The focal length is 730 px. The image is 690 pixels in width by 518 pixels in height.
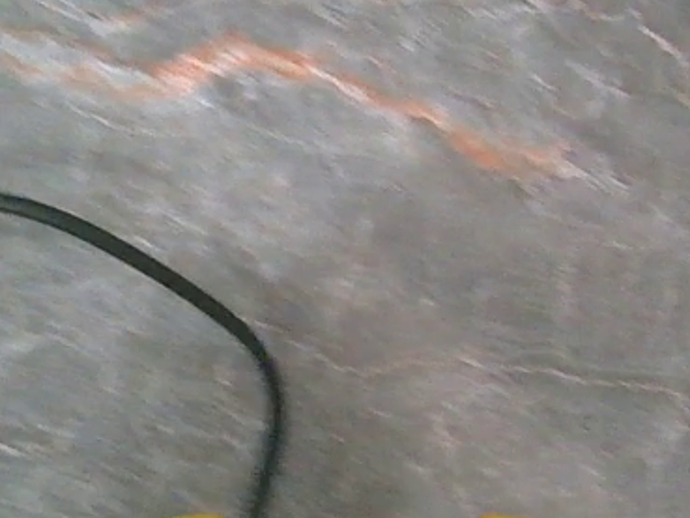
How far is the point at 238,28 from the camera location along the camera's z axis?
149 millimetres

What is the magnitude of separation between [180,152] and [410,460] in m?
0.077

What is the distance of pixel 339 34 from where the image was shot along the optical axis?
0.153 m

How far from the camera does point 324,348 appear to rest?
14.7 centimetres

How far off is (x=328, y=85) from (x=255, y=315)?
0.162 ft

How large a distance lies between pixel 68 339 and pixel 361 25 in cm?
8.7

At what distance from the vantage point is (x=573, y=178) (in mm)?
158

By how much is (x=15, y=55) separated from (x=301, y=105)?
5.6cm

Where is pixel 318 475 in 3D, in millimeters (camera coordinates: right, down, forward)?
(-5, 43, 145)

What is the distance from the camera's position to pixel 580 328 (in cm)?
15.6

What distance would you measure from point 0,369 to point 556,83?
0.127 metres

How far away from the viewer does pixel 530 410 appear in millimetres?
152

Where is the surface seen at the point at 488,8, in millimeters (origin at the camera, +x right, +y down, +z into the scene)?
(31, -54, 158)

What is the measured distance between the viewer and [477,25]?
0.157m

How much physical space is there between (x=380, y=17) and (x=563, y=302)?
0.235 feet

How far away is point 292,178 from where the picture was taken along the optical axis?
5.85 inches

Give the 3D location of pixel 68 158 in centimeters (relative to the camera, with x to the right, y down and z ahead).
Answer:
(-5.4, -2.0, 14.2)

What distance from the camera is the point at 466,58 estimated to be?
0.513 feet
